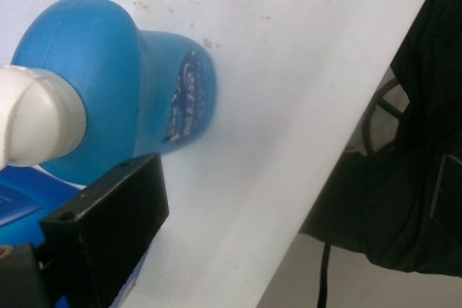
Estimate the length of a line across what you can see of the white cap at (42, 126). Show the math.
Physical size ~ 3.1 cm
Edges: (42, 69), (42, 162)
Size in pixels = 162 - 69 = 93 px
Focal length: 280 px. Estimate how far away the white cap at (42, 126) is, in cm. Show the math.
Distance = focal length * physical size / size in pixels = 280 * 3.1 / 93 = 9.3 cm
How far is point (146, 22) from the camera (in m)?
0.257
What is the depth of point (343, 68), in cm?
26.2
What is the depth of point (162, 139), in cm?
16.5
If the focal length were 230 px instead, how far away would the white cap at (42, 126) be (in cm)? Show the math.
Distance = focal length * physical size / size in pixels = 230 * 3.1 / 93 = 7.7 cm
